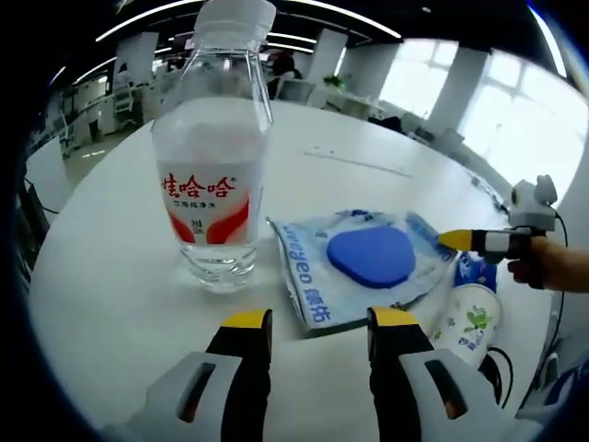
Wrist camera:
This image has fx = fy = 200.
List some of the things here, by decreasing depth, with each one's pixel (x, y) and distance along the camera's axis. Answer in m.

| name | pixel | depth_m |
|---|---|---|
| green potted plant | [331, 80] | 2.770 |
| office chair | [410, 122] | 2.287 |
| office chair | [299, 91] | 1.749 |
| white ruler | [317, 151] | 0.376 |
| blue oval object | [377, 257] | 0.189 |
| clear plastic water bottle | [210, 140] | 0.058 |

